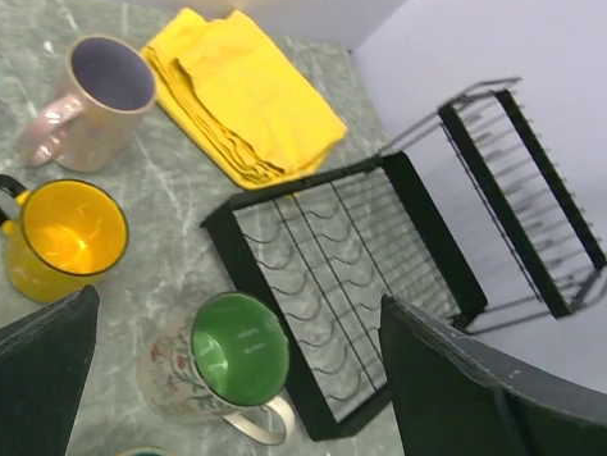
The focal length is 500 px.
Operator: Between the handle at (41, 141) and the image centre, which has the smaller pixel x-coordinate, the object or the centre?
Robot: the object
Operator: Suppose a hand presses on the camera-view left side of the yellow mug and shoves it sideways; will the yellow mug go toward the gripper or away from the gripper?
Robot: toward the gripper
